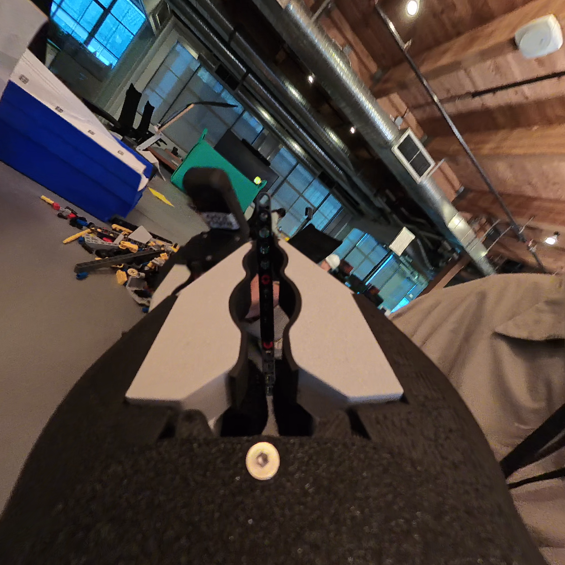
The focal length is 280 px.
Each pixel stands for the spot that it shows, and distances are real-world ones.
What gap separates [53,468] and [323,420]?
0.173 feet

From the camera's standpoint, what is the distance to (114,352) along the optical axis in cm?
7.4

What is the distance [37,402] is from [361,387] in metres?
0.206

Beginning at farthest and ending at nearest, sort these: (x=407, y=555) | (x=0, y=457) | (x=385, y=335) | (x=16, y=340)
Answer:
(x=16, y=340) > (x=0, y=457) > (x=385, y=335) > (x=407, y=555)

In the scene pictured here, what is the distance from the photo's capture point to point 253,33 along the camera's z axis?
4204mm

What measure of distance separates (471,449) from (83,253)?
39.5 cm

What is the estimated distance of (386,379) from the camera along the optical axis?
0.233 ft

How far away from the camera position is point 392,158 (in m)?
3.916

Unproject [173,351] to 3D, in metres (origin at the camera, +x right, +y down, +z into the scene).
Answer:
(-0.029, 0.018, 0.074)

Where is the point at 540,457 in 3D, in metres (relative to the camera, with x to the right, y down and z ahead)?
(0.267, 0.180, 0.315)

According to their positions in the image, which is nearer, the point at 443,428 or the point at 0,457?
the point at 443,428

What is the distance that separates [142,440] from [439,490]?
55mm

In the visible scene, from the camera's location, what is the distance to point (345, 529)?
45 millimetres

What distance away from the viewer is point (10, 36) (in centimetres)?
23.6

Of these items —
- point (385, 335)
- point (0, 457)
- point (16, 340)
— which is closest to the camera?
point (385, 335)

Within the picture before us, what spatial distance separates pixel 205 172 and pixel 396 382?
0.248 metres

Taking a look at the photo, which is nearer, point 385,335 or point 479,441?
point 479,441

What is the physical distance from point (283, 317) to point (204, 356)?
374 mm

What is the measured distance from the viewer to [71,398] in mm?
63

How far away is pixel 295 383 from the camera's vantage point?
0.074m

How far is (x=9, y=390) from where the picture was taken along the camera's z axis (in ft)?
0.541

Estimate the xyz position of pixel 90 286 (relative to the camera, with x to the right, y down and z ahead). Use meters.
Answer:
(-0.207, 0.003, 0.290)

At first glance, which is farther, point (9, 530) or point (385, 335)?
point (385, 335)
